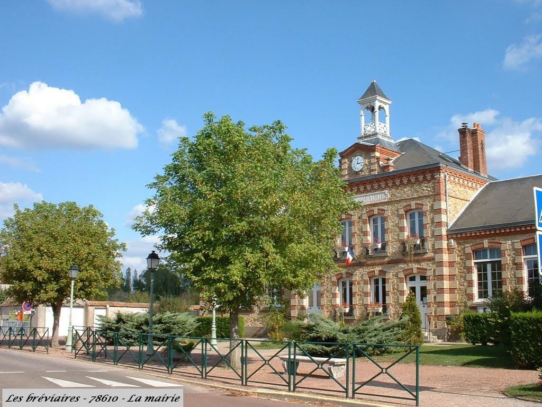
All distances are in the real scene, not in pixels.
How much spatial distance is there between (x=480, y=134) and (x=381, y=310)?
9985 millimetres

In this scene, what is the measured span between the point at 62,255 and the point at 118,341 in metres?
7.49

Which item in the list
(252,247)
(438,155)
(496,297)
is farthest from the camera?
(438,155)

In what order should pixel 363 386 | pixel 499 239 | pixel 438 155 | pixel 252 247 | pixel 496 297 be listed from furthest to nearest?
pixel 438 155 → pixel 499 239 → pixel 496 297 → pixel 252 247 → pixel 363 386

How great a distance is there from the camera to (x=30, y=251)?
936 inches

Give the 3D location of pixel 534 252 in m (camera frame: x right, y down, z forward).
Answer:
(10.41, 1.94, 23.08)

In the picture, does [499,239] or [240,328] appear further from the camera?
[240,328]

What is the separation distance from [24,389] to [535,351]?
11914mm

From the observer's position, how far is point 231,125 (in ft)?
53.3

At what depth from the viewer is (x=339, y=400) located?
10617 millimetres

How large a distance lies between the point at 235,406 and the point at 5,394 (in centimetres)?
423

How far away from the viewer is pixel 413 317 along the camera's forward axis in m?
22.6

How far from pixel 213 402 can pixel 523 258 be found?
1695 centimetres

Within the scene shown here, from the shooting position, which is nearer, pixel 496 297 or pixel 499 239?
pixel 496 297

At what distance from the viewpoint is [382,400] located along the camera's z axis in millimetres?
10641

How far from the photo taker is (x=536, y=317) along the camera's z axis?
1447 centimetres

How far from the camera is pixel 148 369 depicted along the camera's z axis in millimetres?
15711

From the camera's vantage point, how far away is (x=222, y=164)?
16.0 m

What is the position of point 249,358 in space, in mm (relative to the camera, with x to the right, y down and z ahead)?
(-673, 4747, 17891)

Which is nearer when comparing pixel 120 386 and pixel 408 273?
pixel 120 386

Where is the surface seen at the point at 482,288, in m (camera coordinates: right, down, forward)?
(8.90, 3.55, 24.55)

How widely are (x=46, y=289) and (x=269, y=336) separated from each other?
1005 cm

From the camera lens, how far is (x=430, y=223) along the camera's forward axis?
85.0 ft
